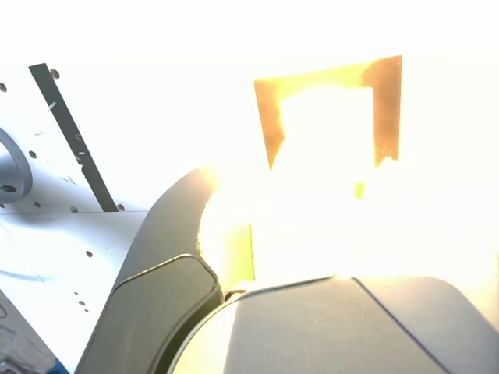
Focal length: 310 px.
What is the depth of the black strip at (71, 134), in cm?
28.0
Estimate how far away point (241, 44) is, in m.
0.205
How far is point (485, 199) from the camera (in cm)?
21.7
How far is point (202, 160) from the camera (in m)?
0.260
